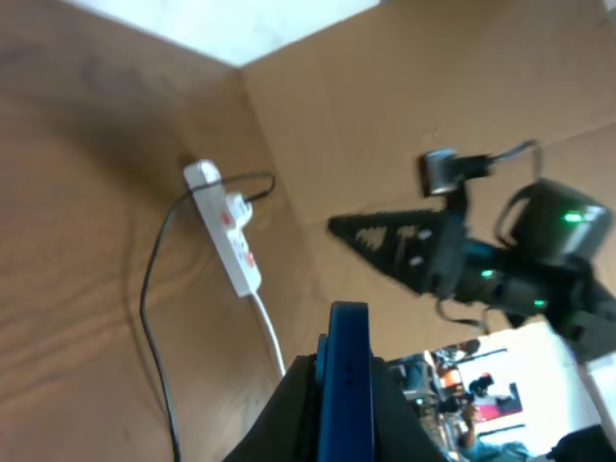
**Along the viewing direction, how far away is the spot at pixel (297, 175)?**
The spot at pixel (297, 175) is at a depth of 1.027 m.

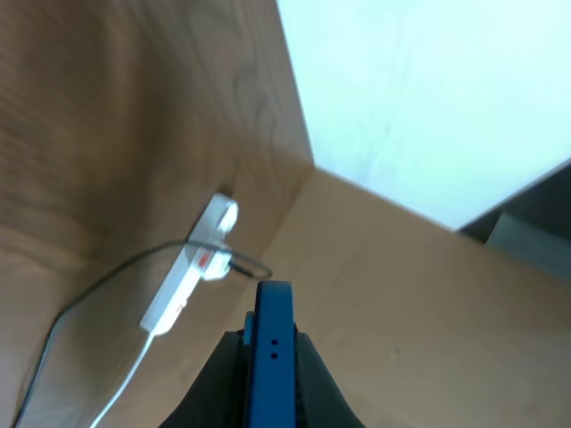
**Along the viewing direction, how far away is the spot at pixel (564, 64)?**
The spot at pixel (564, 64) is at a depth of 0.324 m.

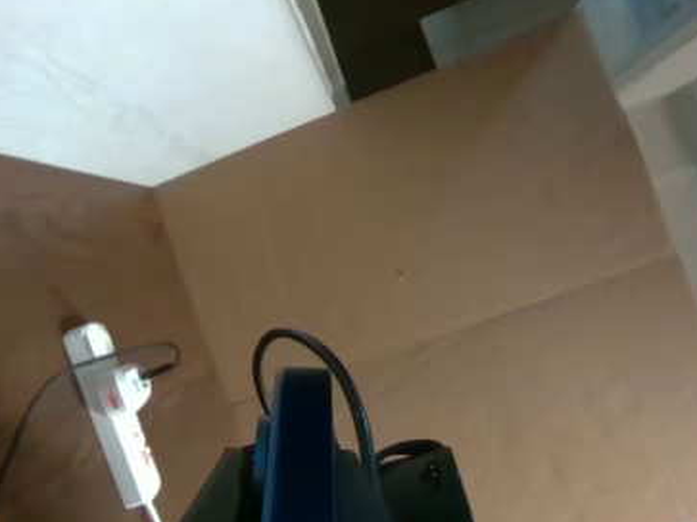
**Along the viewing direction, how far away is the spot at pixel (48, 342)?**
The spot at pixel (48, 342) is at a depth of 0.633 m.

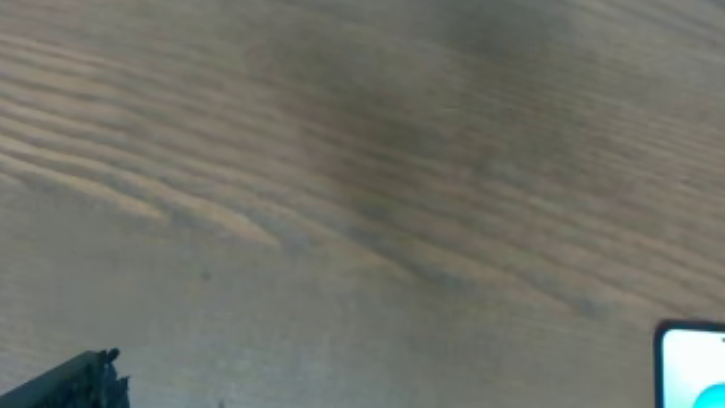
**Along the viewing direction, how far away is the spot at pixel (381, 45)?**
The spot at pixel (381, 45) is at a depth of 0.411 m.

